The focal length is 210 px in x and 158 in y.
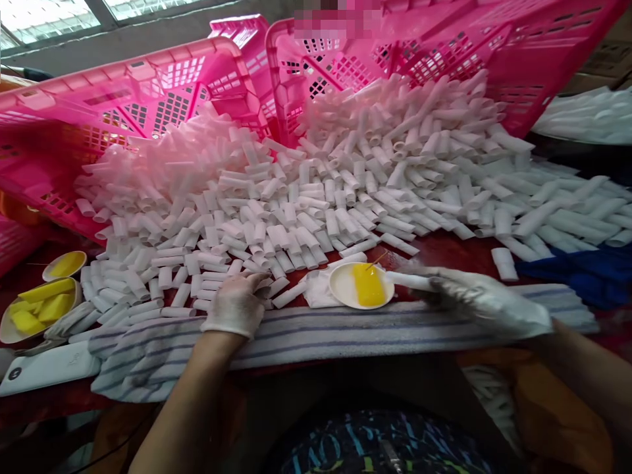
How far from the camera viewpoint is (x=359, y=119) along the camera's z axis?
47.4cm

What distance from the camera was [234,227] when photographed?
1.343 feet

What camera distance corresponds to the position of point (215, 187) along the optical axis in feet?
1.41

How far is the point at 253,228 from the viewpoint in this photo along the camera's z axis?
1.325ft

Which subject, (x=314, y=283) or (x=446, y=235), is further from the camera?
(x=446, y=235)

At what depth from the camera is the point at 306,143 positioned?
482 millimetres

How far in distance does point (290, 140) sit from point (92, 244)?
0.63m

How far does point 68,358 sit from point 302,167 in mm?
620

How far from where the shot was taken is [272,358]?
0.940ft

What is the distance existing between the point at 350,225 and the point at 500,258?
24.9 centimetres

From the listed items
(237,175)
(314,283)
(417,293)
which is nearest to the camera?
(417,293)

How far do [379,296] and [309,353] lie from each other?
14.8cm

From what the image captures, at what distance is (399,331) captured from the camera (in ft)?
1.02

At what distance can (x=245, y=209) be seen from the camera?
418 mm

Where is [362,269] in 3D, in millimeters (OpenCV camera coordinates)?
(73, 72, 360)

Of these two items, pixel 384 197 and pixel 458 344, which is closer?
pixel 458 344

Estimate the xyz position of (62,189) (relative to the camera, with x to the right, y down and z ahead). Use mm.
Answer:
(-543, -136, 362)

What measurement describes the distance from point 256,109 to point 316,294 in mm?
476

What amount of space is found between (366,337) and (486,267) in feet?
0.86

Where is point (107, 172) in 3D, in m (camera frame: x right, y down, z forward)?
(-0.436, -0.179, 0.369)

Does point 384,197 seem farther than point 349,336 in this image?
Yes

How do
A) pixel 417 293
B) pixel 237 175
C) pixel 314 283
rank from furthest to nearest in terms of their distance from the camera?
pixel 237 175, pixel 314 283, pixel 417 293

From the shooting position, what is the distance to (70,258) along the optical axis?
0.40m
